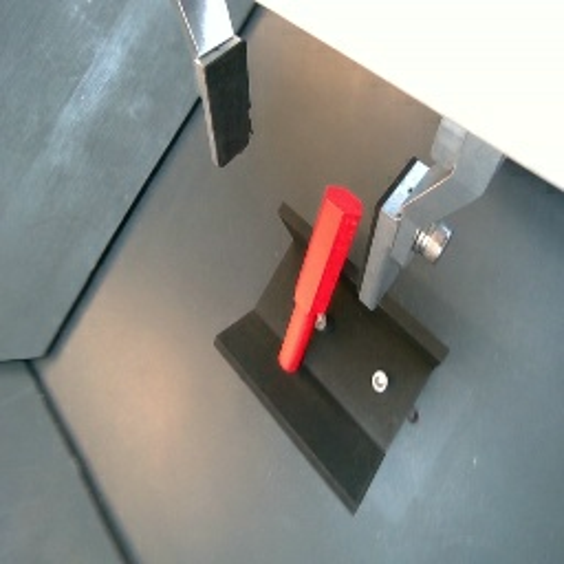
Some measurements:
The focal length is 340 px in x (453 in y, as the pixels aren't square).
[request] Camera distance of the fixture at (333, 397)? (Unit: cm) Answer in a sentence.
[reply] That's 23.3 centimeters.
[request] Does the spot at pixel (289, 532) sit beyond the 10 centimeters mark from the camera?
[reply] Yes
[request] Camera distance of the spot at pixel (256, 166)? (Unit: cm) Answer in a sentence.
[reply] The depth is 29.4 centimeters.
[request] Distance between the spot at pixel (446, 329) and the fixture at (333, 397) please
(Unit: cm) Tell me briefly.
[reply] ~8.2 centimeters
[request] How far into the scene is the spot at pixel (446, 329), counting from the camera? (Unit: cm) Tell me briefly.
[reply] About 22.6 centimeters from the camera.
